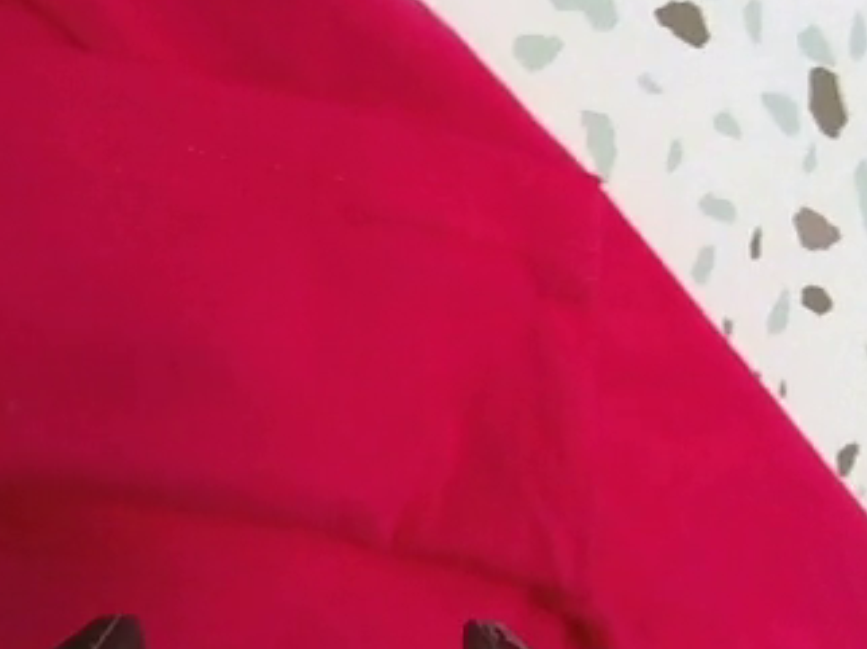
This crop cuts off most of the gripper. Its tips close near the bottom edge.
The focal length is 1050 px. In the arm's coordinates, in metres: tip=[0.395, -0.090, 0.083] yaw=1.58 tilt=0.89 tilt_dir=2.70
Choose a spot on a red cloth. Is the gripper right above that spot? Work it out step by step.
Red cloth: pixel (30, 249)
Where the gripper would land: (137, 568)
Error right in the picture: about -0.021 m
Error up in the picture: about 0.062 m
Picture right, in the arm's axes = (cos(yaw), sin(yaw)) = (cos(1.58), sin(1.58)) = (-0.009, 1.000)
Picture up, in the arm's axes = (-sin(yaw), cos(yaw)) = (-1.000, -0.009)
Move = error right * picture right + error up * picture up = -0.021 * (-0.009, 1.000) + 0.062 * (-1.000, -0.009) = (-0.062, -0.022) m
New position = tip + move = (0.395, -0.090) + (-0.062, -0.022) = (0.333, -0.112) m
Distance to move = sqrt((-0.062)^2 + (-0.022)^2) = 0.066 m
Lined up (within 0.02 m)? 0.066 >= 0.02, so no
